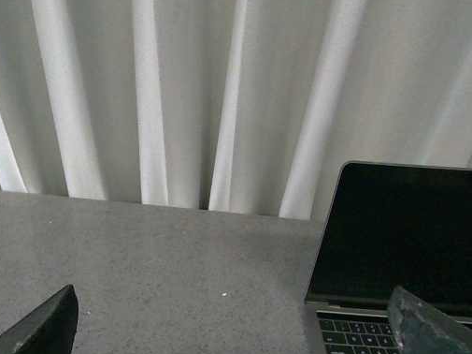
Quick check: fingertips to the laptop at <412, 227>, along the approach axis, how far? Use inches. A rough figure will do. 11 inches.
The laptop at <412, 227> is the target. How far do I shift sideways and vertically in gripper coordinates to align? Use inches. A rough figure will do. Right by 9 inches; down by 6 inches.
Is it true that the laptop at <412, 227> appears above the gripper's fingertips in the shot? Yes.
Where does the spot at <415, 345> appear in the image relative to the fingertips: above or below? Below.
